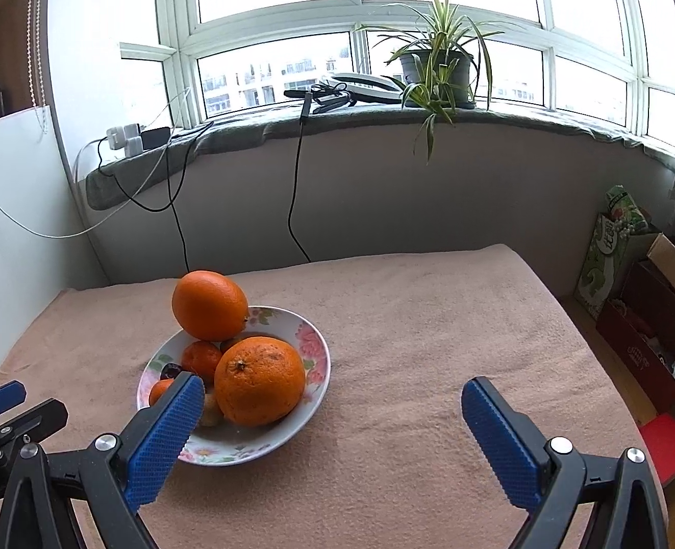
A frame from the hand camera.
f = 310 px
Question: depth of the surface at <452, 522>
I need it in mm.
Answer: It's 146 mm away.

Question: Where along the depth axis is the surface at <371, 52>, counting from the camera? I need it in mm.
Answer: Its depth is about 1015 mm.

Question: Along the viewing direction, how far away is the surface at <148, 440>? I need it in mm.
Answer: The surface at <148, 440> sits about 65 mm away.

Question: Compute the depth of the surface at <239, 199> in camera coordinates. I need it in mm.
Answer: Approximately 518 mm.

Question: depth of the surface at <389, 242>
I need it in mm.
Answer: That's 572 mm.

